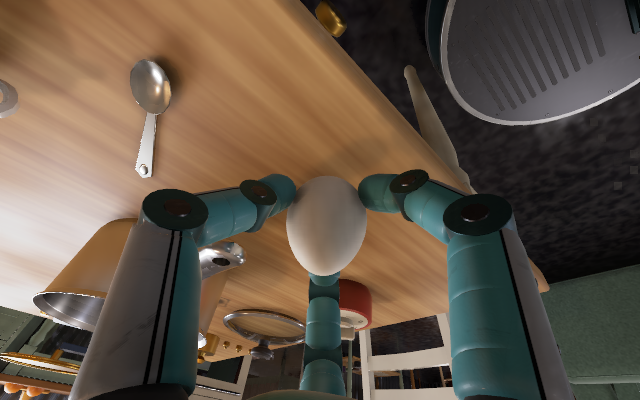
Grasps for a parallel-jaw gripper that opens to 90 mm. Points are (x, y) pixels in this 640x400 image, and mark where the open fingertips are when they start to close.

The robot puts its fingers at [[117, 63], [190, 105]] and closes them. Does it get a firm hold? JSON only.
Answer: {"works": true}

